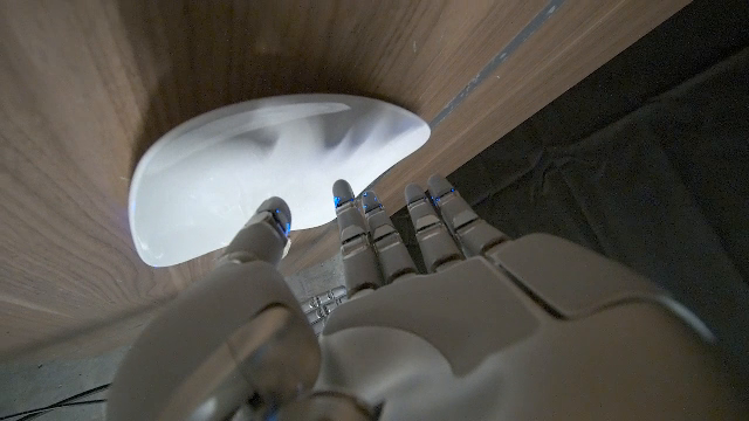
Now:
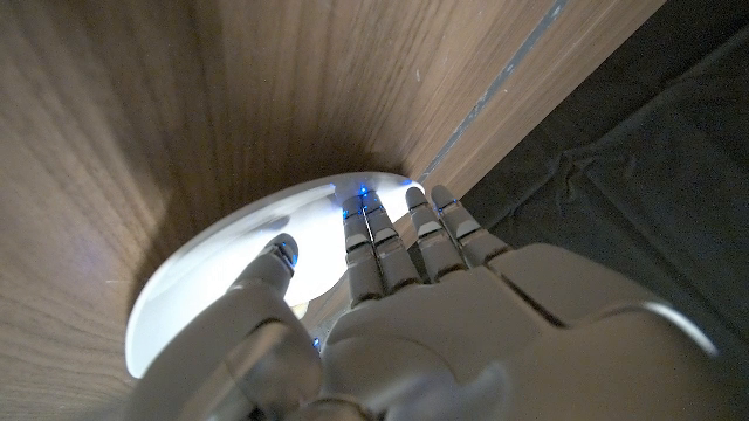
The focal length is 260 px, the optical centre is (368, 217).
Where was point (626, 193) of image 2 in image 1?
[590, 195]
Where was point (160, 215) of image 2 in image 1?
[166, 81]
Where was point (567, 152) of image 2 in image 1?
[549, 148]
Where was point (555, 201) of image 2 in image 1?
[528, 193]
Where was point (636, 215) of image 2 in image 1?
[593, 217]
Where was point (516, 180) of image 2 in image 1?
[499, 167]
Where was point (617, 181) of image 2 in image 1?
[585, 183]
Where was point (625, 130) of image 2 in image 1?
[603, 136]
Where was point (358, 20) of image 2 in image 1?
out of view
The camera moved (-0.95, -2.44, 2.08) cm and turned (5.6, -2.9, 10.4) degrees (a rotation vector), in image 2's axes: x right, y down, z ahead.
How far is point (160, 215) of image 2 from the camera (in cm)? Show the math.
In image 1: (166, 81)
Lens distortion: small, but non-square pixels can throw off triangulation
Depth ≈ 9.4 cm
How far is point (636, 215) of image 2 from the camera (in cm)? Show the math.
In image 1: (593, 217)
Lens distortion: small
With the camera's turn undone = (593, 217) rotated by (-5.6, 2.9, -10.4) degrees = (615, 199)
Shift in x = 615 - 636 = -21 px
Pixels from centre = 615 - 368 = 247 px
Depth = (focal length · move right - pixels from centre · move ahead) / shift = (260 · (-0.95) - 247 · 2.08) / (-21) = (-247 - 513.76) / (-21) = -760.76 / (-21) = 36.2 cm
